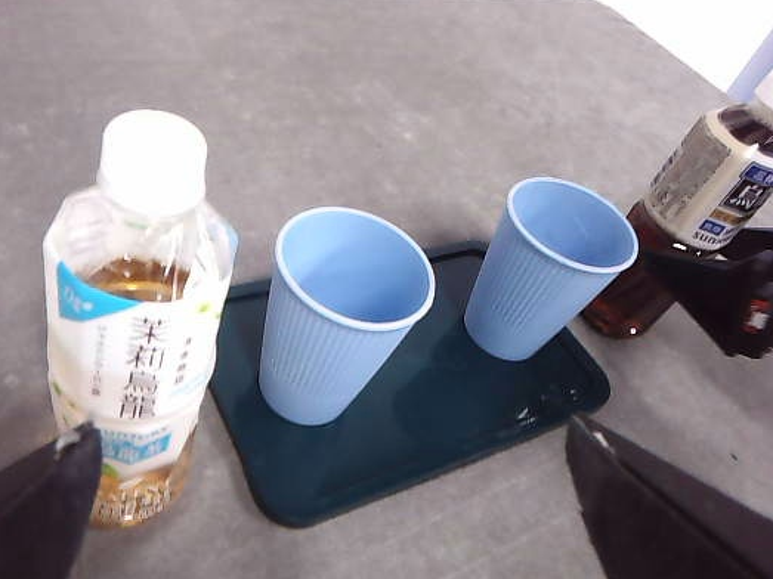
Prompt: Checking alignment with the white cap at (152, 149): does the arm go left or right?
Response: Left

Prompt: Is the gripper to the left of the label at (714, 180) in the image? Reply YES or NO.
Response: YES

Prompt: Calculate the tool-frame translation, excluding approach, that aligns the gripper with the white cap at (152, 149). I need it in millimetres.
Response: 55 millimetres to the left; 37 millimetres up

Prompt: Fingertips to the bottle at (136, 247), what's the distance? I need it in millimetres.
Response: 115 millimetres

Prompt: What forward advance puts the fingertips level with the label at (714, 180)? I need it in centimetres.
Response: 31 centimetres

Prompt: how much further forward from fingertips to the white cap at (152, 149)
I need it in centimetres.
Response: 9 centimetres

